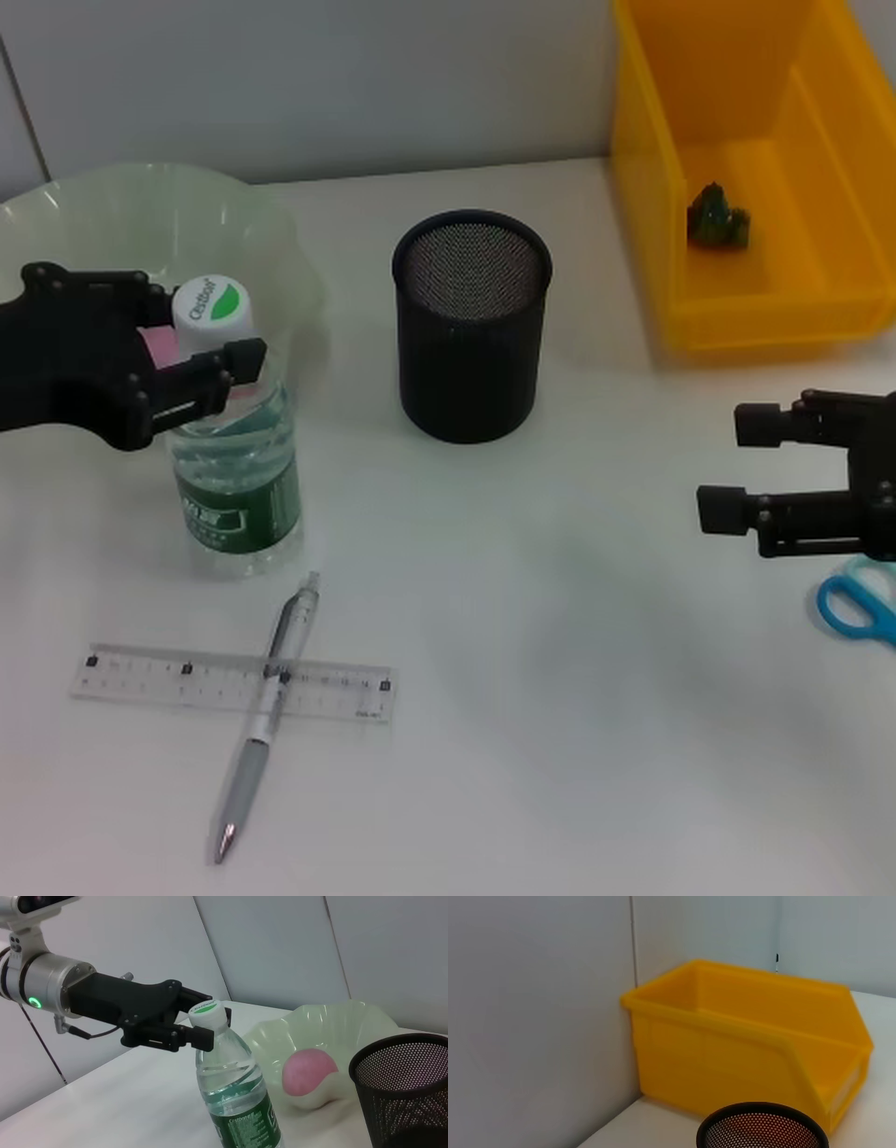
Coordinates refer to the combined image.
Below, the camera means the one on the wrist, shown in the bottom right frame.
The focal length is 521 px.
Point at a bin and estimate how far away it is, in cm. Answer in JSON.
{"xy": [747, 1044], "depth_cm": 45.5}
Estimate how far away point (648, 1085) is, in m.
0.553
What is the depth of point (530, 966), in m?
0.406
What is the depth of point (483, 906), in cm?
35.8
